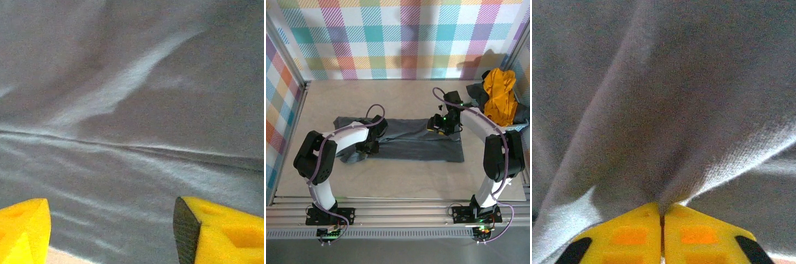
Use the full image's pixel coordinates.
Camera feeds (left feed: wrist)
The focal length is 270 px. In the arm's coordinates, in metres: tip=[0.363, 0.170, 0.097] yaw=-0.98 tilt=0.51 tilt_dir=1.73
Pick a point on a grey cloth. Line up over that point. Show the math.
Grey cloth: pixel (118, 171)
Going straight down, the gripper lands at: (173, 135)
Offset right in the image ≈ -0.038 m
Offset up in the image ≈ -0.033 m
Image right, in the arm's axes = (cos(yaw), sin(yaw)) = (cos(-0.98), sin(-0.98)) = (0.557, -0.830)
Image up, in the arm's axes = (-sin(yaw), cos(yaw)) = (0.830, 0.557)
Move = offset right × image right + offset up × image up = -0.038 × (0.557, -0.830) + (-0.033) × (0.830, 0.557) = (-0.049, 0.013) m
Target = tip + move = (0.363, 0.170) + (-0.049, 0.013) = (0.314, 0.183) m
Length of the move = √((-0.049)² + 0.013²) = 0.051 m
Lined up to begin with (within 0.02 m)? 0.051 ≥ 0.02, so no
